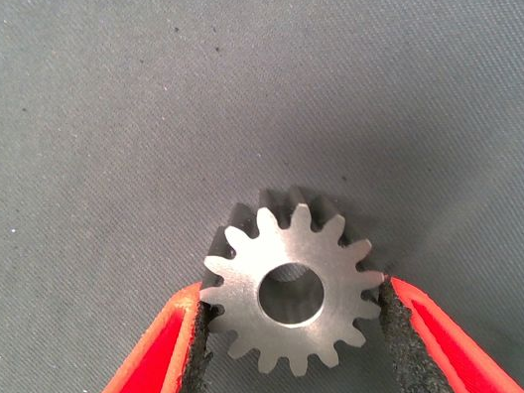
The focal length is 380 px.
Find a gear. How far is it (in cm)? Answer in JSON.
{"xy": [281, 316], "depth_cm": 8.7}
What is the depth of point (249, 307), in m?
0.08
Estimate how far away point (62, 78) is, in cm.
10.2
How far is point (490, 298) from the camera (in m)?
0.11
